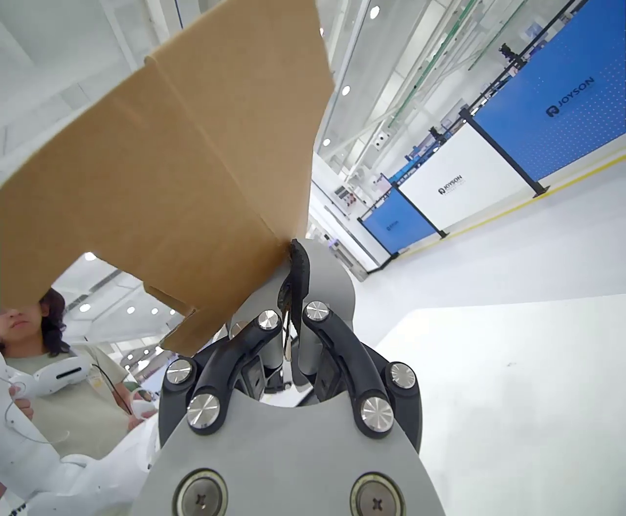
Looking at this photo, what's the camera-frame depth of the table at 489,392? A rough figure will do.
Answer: Depth: 30 centimetres.
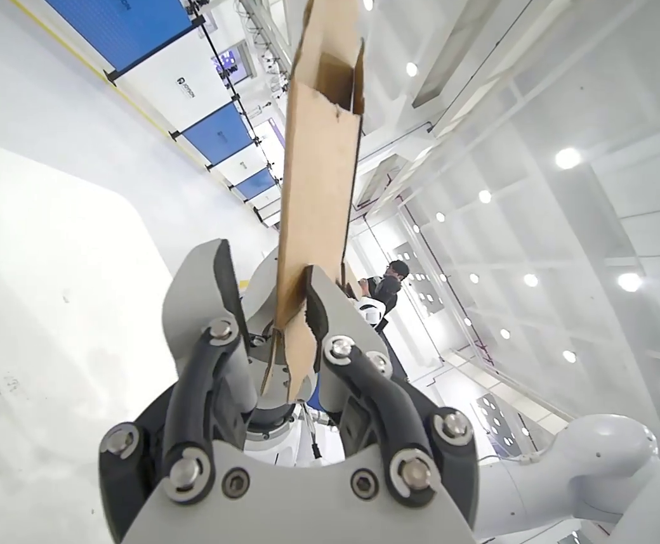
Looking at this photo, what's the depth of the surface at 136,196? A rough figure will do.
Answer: Depth: 217 centimetres.
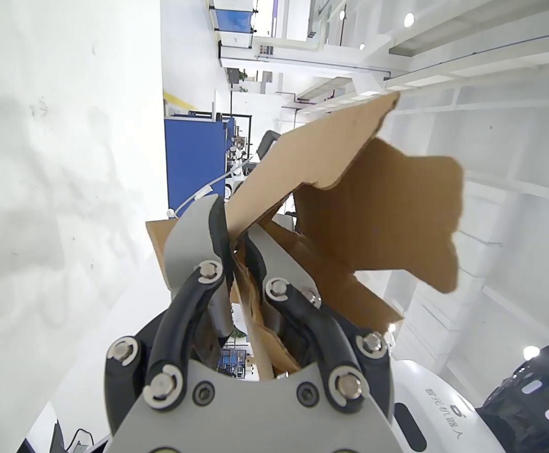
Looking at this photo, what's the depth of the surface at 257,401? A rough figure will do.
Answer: Depth: 6 centimetres.
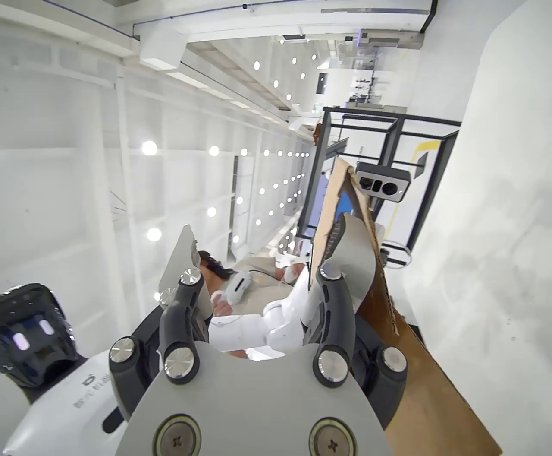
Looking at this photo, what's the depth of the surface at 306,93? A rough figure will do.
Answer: Depth: 526 centimetres.
